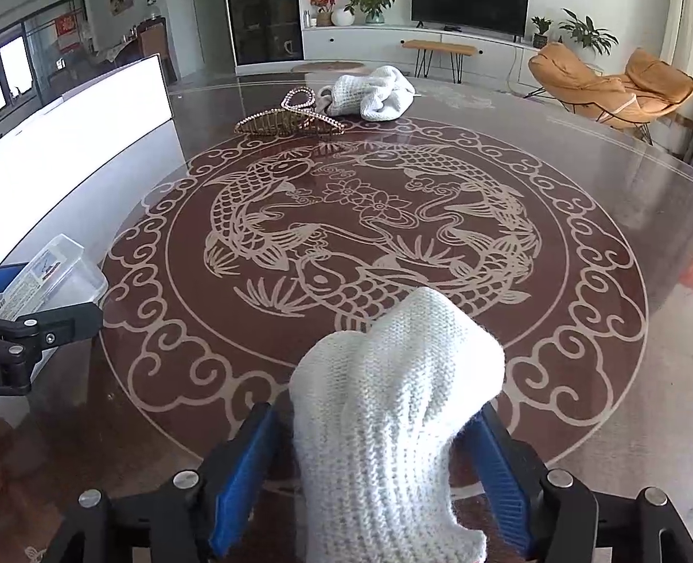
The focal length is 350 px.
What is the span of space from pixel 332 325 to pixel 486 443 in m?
0.084

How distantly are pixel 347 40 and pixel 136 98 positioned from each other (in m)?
2.719

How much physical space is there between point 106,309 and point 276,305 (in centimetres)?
10.7

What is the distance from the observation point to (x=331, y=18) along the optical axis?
2388mm

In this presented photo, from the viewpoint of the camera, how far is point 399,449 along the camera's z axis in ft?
0.248

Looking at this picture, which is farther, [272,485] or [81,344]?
[81,344]

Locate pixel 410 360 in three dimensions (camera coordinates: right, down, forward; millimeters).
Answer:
(16, 20, 88)

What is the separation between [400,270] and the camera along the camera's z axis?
0.172 m

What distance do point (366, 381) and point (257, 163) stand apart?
233mm

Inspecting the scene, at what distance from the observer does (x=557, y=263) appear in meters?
0.171

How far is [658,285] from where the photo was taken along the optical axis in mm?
156

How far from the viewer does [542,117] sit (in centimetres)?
34.8

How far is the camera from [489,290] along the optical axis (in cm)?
16.0

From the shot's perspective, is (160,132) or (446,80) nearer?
(160,132)

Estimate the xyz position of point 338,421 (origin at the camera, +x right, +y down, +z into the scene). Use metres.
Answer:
(-0.002, 0.035, 0.085)

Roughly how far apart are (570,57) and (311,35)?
82.25 inches

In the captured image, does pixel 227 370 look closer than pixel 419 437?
No

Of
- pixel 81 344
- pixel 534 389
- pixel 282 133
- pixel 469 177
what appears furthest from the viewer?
pixel 282 133

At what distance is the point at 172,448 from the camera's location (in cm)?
11.4

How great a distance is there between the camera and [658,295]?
151 millimetres

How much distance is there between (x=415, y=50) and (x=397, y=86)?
256.0cm

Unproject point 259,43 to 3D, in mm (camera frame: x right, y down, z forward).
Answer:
(-857, -2300, 2760)

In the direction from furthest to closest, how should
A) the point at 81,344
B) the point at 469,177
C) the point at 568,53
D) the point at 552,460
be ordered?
the point at 568,53 > the point at 469,177 > the point at 81,344 > the point at 552,460
